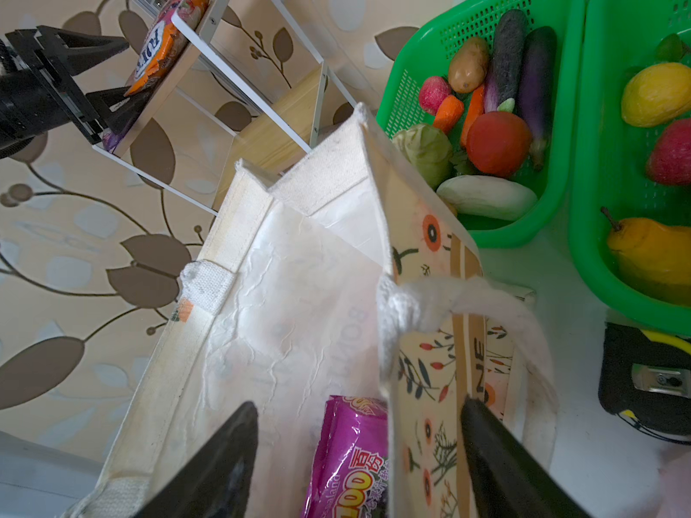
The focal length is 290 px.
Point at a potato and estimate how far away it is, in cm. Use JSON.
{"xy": [469, 61], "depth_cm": 42.3}
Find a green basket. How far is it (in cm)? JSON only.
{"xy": [426, 55], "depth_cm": 49.2}
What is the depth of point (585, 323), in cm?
28.6
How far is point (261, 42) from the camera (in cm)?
61.6
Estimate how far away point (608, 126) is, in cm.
27.7
